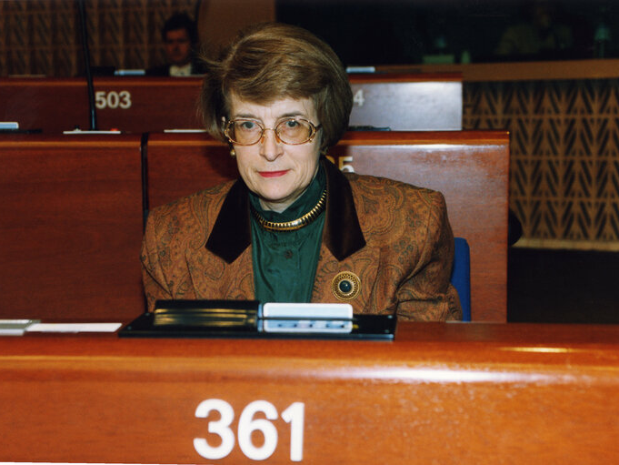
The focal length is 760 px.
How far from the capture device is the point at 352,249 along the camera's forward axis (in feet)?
4.89

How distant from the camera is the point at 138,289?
1.84 m

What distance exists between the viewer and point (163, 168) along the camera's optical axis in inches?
72.2

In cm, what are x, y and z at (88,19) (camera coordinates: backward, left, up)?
(-673, 197, 190)

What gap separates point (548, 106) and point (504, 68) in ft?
1.45

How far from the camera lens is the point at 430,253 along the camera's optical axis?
1508 millimetres

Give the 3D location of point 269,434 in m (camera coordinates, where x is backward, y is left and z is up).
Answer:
(-0.54, 0.03, -0.14)

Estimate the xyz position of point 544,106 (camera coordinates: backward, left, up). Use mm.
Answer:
(-5637, -1740, 931)

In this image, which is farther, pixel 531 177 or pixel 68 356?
pixel 531 177

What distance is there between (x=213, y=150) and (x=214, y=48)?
28cm

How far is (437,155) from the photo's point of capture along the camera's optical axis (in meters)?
1.78

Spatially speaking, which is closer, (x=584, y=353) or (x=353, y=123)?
(x=584, y=353)

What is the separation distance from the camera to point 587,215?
5.59m

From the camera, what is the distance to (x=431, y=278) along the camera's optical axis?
1.53 metres

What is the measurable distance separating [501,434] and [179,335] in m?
0.24

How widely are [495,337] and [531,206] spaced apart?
5.40 meters

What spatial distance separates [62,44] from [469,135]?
588cm

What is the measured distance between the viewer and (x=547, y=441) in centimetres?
52

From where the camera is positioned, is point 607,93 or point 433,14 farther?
point 433,14

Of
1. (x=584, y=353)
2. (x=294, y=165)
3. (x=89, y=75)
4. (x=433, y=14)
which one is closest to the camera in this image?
(x=584, y=353)

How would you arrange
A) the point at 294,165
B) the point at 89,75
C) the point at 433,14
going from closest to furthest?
1. the point at 294,165
2. the point at 89,75
3. the point at 433,14

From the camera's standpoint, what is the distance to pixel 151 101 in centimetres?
326

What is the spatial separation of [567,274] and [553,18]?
7.90 feet
